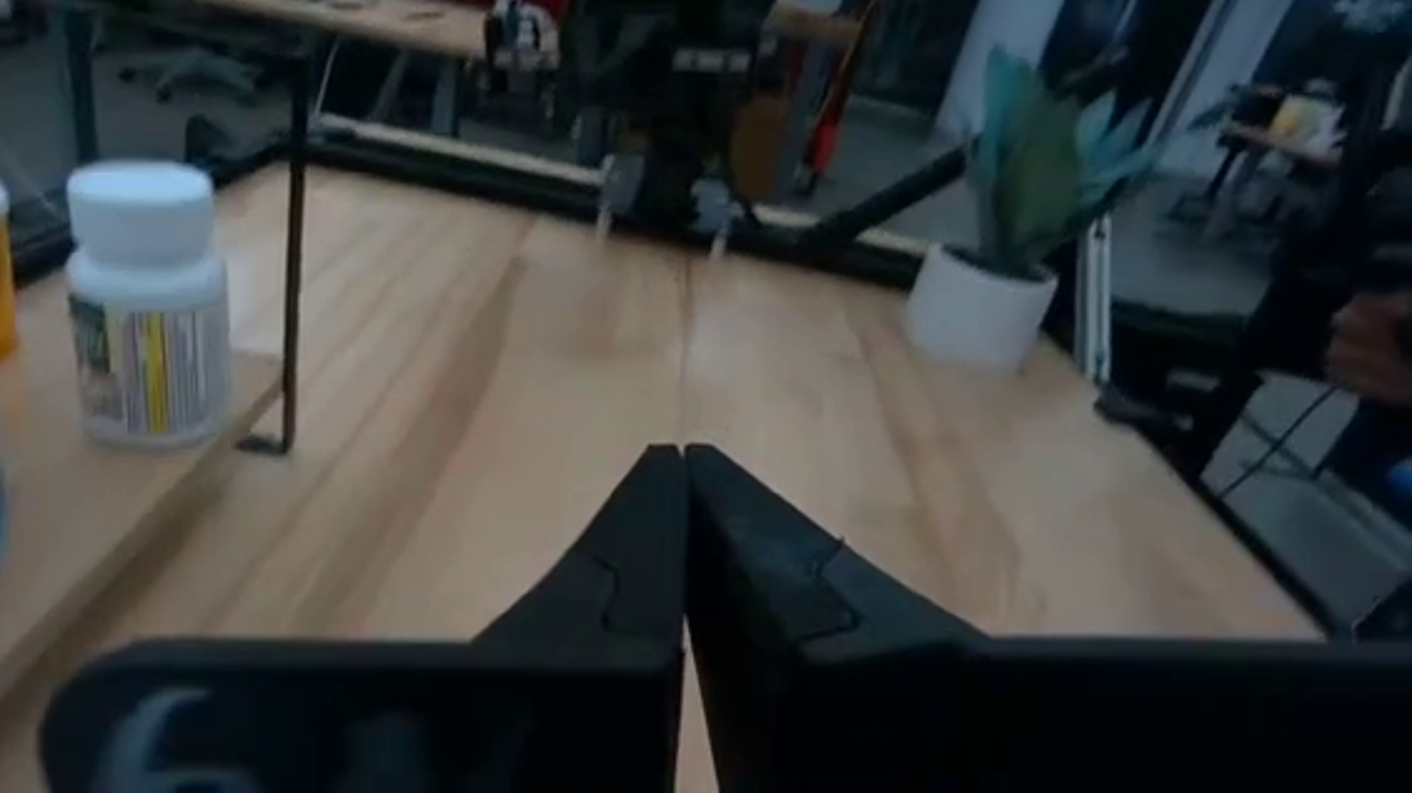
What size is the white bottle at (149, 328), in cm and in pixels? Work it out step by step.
Real span ≈ 9.8 cm
Opposite edges: (141, 164), (155, 444)
Span in pixels = √((155 - 141)² + (444 - 164)²) = 280 px
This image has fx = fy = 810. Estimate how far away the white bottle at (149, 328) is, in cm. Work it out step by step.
Depth = focal length × real span / span in pixels = 810 × 9.8 / 280 = 28.4 cm
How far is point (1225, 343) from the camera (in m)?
0.762
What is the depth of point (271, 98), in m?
3.711
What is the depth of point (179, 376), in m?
0.284
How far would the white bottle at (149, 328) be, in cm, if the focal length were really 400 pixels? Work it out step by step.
Depth = focal length × real span / span in pixels = 400 × 9.8 / 280 = 14.0 cm
